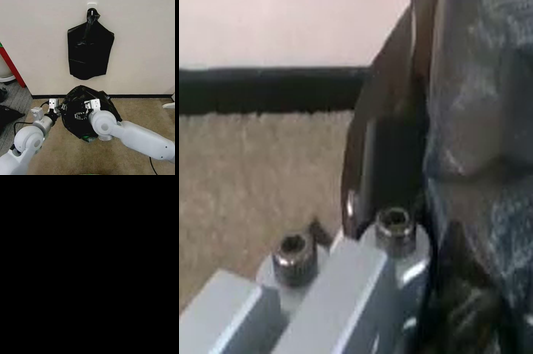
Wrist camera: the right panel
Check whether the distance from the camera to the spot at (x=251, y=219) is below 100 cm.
Yes
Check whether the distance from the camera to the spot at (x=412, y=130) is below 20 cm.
Yes
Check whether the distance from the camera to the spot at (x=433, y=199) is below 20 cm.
Yes
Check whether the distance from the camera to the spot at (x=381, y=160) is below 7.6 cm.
No
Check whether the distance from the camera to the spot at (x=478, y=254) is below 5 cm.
No
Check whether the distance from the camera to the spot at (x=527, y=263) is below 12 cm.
Yes
